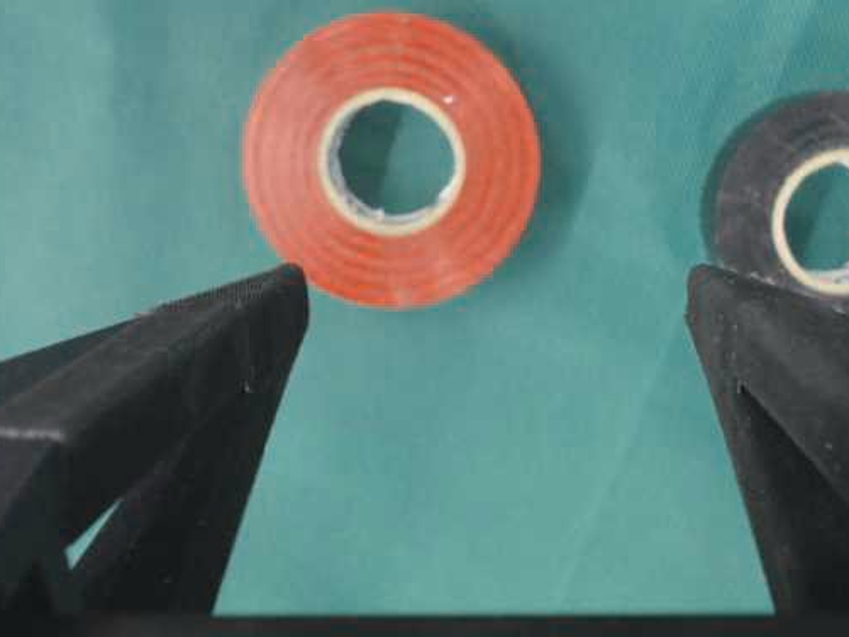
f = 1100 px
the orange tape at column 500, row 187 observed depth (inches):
10.6
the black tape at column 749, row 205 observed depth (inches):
10.7
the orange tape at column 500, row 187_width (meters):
0.072
